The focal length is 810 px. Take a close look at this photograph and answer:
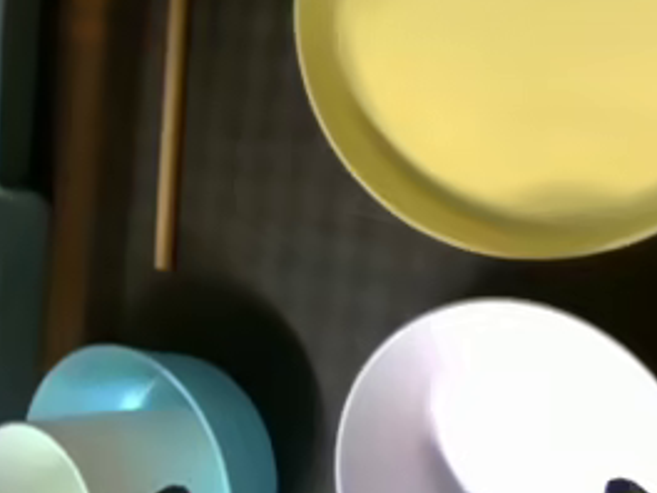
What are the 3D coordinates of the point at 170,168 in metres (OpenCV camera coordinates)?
(-0.070, -0.035, 0.369)

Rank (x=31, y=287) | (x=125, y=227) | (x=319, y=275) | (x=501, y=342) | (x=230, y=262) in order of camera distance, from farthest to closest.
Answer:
(x=31, y=287), (x=125, y=227), (x=230, y=262), (x=319, y=275), (x=501, y=342)

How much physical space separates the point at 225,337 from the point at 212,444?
66 millimetres

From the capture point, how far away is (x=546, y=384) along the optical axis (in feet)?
0.903

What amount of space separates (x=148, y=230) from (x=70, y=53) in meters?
0.100

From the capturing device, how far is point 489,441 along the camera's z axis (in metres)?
0.289

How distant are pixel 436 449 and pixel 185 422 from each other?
0.100 meters

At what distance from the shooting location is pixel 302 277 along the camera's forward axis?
334 millimetres

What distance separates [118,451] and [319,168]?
0.434 ft

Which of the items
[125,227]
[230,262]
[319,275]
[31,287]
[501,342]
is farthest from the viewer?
[31,287]

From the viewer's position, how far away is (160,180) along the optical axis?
375 mm

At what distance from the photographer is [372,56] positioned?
310mm

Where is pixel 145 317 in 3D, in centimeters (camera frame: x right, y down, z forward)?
(-8.4, 3.3, 38.3)

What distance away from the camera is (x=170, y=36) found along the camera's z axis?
1.200 ft

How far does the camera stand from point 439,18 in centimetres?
29.5

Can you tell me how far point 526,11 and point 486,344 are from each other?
0.116m

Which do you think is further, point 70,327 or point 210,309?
point 70,327

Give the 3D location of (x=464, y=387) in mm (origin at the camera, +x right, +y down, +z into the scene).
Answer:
(50, 51, 291)

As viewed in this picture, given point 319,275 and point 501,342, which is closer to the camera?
point 501,342

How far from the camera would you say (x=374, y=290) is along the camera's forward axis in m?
0.316

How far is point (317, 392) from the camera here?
0.332 metres

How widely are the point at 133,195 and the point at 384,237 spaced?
0.135 metres

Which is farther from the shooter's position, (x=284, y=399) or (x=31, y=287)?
(x=31, y=287)
